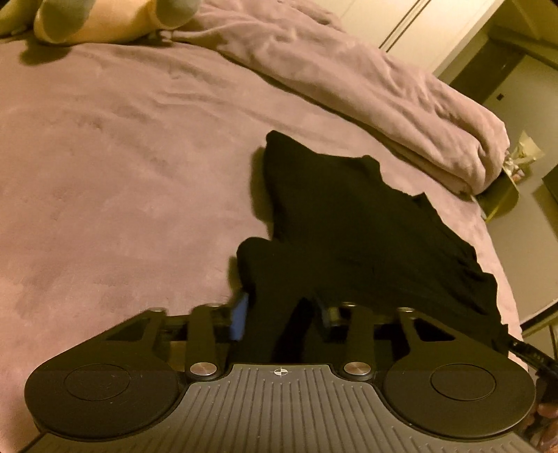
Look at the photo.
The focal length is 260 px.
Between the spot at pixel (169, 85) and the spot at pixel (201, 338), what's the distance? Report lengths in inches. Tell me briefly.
About 12 inches apart.
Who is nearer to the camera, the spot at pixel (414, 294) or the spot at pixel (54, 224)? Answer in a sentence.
That's the spot at pixel (54, 224).
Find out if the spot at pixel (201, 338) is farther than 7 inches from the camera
No
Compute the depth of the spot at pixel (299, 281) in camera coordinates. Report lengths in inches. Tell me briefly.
Roughly 7 inches from the viewpoint.
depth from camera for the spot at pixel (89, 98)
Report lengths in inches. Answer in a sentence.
I'd say 8 inches.
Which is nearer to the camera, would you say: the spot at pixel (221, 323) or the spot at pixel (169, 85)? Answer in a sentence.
It looks like the spot at pixel (221, 323) is nearer.
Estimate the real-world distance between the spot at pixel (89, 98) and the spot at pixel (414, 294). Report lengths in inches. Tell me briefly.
16 inches or so.
